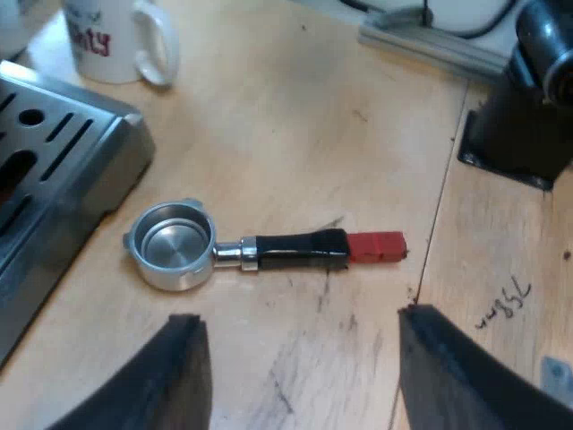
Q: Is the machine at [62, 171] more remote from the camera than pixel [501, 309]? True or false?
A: false
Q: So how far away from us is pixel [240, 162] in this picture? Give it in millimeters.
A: 484 millimeters
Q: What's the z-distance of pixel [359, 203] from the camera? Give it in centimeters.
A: 47.7 centimeters
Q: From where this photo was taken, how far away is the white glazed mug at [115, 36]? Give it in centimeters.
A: 47.9 centimeters
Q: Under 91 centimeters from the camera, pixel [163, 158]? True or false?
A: true
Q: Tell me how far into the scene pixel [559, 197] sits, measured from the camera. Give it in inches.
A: 20.5 inches
